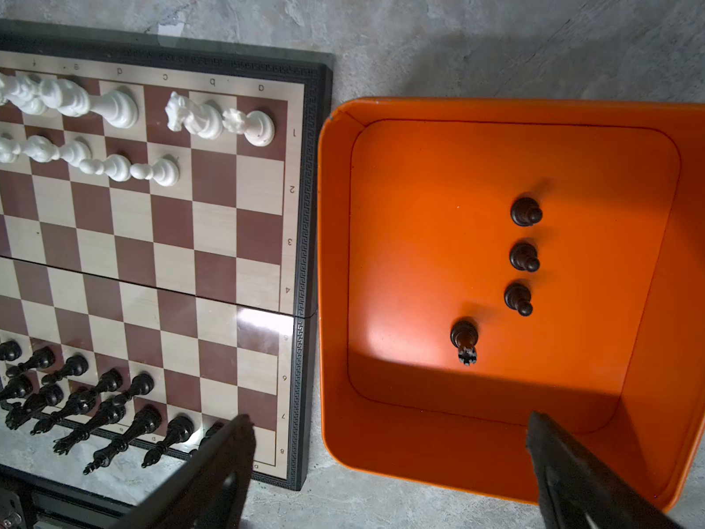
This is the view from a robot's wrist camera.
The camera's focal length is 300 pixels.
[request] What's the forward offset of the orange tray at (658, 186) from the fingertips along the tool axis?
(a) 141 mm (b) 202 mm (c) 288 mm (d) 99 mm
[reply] d
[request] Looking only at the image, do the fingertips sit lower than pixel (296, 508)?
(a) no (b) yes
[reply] a
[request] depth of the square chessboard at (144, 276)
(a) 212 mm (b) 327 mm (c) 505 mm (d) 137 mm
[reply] a
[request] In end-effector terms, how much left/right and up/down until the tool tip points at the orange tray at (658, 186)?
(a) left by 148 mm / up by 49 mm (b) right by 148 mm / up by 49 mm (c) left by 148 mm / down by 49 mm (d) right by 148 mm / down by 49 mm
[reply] b
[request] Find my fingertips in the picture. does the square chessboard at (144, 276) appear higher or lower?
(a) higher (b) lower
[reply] a
